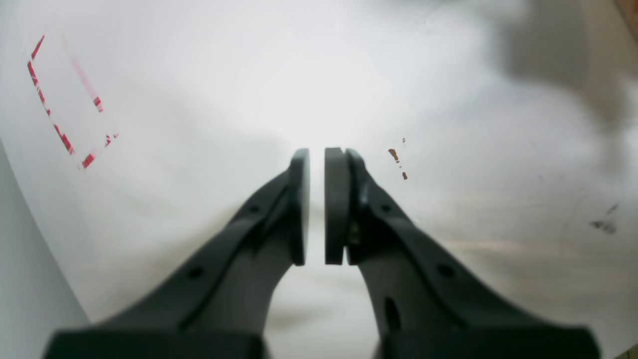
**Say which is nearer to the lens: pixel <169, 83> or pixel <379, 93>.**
pixel <379, 93>

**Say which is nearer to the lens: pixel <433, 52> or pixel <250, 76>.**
pixel <433, 52>

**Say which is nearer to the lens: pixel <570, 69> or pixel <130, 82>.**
pixel <570, 69>

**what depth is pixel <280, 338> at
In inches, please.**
10.3 in

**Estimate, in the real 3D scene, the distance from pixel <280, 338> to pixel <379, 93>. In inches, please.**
9.4 in

